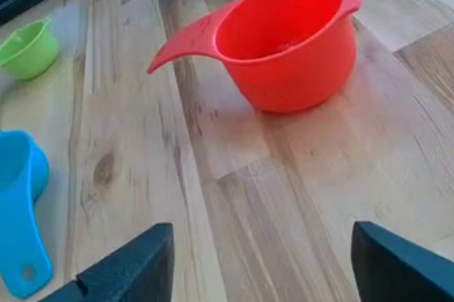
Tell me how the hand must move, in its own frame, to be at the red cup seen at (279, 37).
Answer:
Right 2.3 cm; up 3.4 cm; forward 19.9 cm.
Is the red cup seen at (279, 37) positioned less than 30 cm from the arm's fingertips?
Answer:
Yes.
